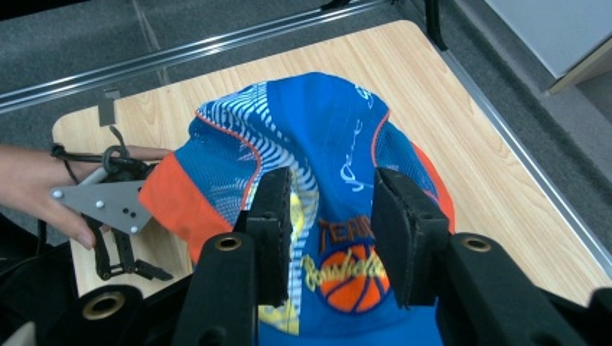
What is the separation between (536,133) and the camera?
48.32 inches

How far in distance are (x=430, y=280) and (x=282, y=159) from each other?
0.102 metres

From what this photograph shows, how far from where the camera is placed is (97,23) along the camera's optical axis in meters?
1.305

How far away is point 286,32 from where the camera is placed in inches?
54.04

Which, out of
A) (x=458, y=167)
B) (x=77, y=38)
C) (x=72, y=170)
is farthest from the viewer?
(x=77, y=38)

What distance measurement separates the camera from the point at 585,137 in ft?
4.041

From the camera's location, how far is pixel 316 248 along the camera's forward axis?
0.129 metres

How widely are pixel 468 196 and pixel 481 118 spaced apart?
139 mm

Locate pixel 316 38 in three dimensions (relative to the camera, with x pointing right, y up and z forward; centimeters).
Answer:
(5.3, 59.3, 136.4)

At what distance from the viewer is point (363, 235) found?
0.409 feet

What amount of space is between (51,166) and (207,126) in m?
0.210

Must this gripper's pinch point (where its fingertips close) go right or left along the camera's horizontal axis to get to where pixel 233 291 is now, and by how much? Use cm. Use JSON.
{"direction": "left", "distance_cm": 2.2}

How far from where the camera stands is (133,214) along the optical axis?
27.5 centimetres

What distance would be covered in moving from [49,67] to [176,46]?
0.481 metres

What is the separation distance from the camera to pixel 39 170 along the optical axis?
0.957 ft

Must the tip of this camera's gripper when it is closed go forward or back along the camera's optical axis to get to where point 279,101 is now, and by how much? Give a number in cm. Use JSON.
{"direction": "forward", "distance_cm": 5.4}

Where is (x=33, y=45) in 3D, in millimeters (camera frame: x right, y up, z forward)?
(-1078, 512, 1239)

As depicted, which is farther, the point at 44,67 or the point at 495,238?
the point at 44,67

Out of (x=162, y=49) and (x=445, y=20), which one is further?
(x=445, y=20)

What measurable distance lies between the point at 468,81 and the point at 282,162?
1366 millimetres

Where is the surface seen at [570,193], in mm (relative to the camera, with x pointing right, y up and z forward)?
(969, -73, 1131)

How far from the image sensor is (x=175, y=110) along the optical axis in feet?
1.501

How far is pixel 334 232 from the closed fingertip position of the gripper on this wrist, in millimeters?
23

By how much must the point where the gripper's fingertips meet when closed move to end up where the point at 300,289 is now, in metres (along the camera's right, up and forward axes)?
(-0.011, -0.040, 0.020)

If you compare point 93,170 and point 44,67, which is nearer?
point 93,170

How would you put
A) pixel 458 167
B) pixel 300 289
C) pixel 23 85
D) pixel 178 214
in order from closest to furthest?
1. pixel 300 289
2. pixel 178 214
3. pixel 458 167
4. pixel 23 85

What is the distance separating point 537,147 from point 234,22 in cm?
134.2
